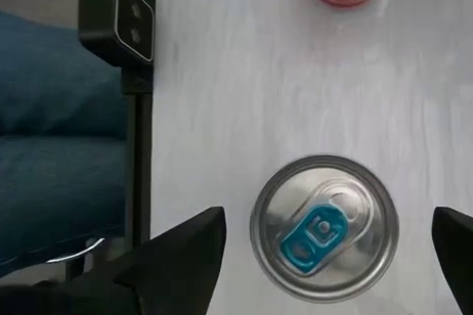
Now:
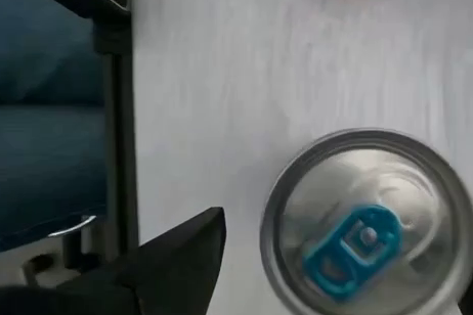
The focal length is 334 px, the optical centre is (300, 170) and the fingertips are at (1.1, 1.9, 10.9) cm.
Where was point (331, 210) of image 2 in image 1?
[298, 210]
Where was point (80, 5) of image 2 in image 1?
[112, 57]
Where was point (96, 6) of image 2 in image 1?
[125, 58]
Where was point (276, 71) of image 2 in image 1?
[271, 109]
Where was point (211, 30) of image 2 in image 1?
[218, 75]
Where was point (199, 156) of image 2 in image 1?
[205, 179]
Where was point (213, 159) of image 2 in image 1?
[217, 181]
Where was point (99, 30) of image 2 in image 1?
[126, 76]
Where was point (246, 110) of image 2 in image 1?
[245, 141]
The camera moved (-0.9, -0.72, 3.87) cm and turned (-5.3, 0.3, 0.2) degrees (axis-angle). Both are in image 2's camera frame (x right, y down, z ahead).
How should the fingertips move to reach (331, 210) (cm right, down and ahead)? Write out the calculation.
Match in image 1: (298, 210)
Lens distortion: small
With the camera's turn undone = (298, 210) rotated by (5.3, -0.3, -0.2) degrees = (296, 179)
Parallax in x = 296 - 331 = -35 px
Pixels from centre = 296 - 300 = -4 px
Depth = (focal length × move right - pixels from centre × move ahead) / parallax = (334 × (-0.9) - (-4) × 3.87) / (-35) = (-300.6 - (-15.48)) / (-35) = -285.12 / (-35) = 8.1 cm
Right of the camera = (x - centre x) × depth / focal length = (331 - 300) × 8.1 / 334 = 0.8 cm
Down from the camera = (y - centre y) × depth / focal length = (210 - 170) × 8.1 / 334 = 1.0 cm
From the fingertips = (right, down, depth) - fingertips = (0.8, 1.0, 8.1) - (1.1, 1.9, 10.9) = (-0.3, -0.9, -2.8) cm
If I closed now, would that point be between the fingertips? maybe
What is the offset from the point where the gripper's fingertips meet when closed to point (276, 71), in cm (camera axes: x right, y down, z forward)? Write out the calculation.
Match in image 1: (271, 109)
Lens distortion: small
With the camera's turn undone = (271, 109) rotated by (5.3, -0.3, -0.2) degrees = (268, 77)
Parallax in x = 268 - 276 = -8 px, too small to triangulate
Depth ≈ 21.4 cm
Right of the camera = (x - centre x) × depth / focal length = (276 - 300) × 21.4 / 334 = -1.5 cm
Down from the camera = (y - centre y) × depth / focal length = (71 - 170) × 21.4 / 334 = -6.3 cm
From the fingertips = (right, down, depth) - fingertips = (-1.5, -6.3, 21.4) - (1.1, 1.9, 10.9) = (-2.6, -8.2, 10.5) cm
If I closed now, would that point be between the fingertips? no
